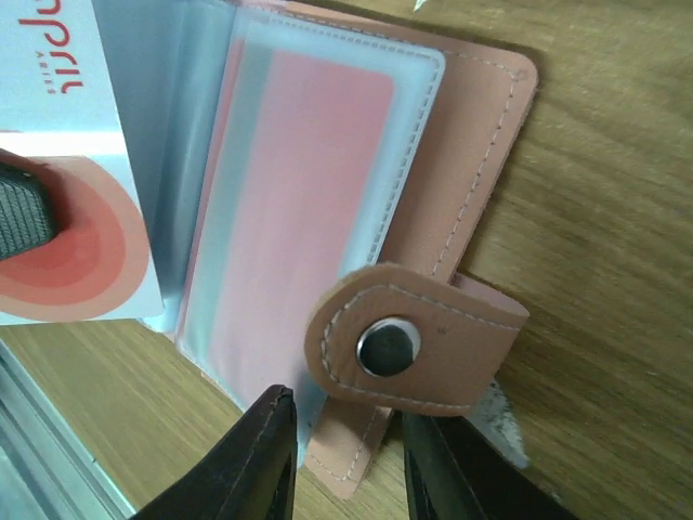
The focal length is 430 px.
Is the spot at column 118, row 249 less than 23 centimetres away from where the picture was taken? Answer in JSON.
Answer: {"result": true}
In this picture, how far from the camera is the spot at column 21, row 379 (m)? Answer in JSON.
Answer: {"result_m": 0.226}
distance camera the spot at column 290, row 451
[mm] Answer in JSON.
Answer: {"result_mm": 94}
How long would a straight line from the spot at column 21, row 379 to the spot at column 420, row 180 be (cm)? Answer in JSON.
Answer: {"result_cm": 25.2}
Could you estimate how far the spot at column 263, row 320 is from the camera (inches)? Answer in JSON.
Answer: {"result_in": 4.0}
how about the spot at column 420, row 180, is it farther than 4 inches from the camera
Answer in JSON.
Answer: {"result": false}
